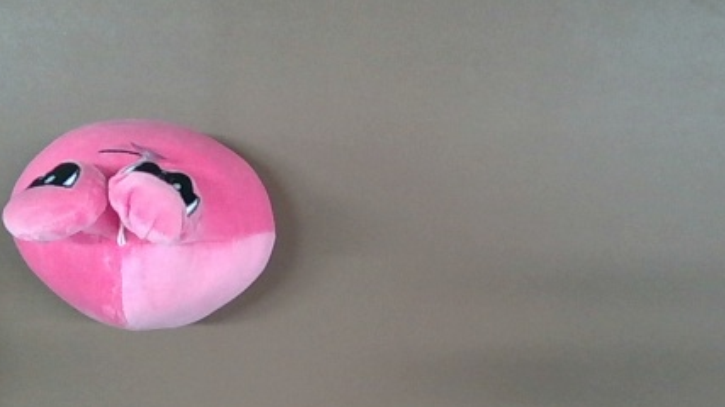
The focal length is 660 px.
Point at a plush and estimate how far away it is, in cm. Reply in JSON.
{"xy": [140, 217], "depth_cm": 36.9}
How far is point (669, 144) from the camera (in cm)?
54.6
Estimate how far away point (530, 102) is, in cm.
53.7
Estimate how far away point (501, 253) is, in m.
0.565
